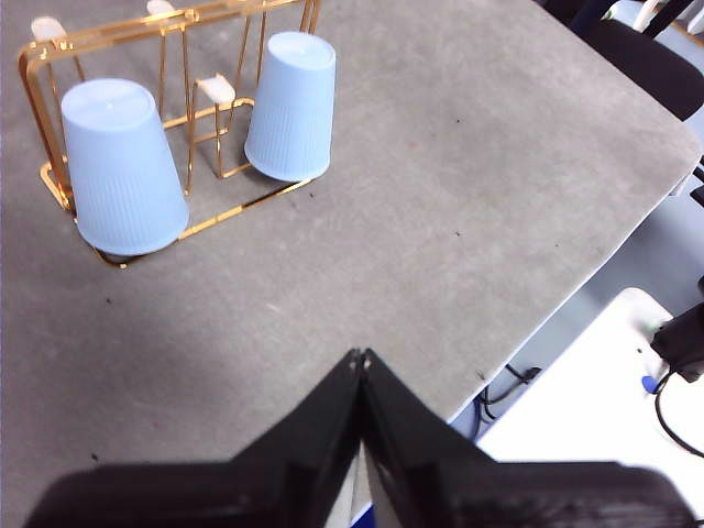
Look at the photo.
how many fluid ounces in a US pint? 16 fluid ounces
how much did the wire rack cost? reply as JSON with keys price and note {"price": null, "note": "can't tell the price from a photo"}
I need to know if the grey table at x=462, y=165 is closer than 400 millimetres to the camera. no
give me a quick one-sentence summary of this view A wrist-camera view of a grey tabletop with light blue cups upside down on a gold wire rack, a dark gripper at the bottom edge, and a white surface with cables off to the right.
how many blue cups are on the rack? There are two blue cups on the rack.
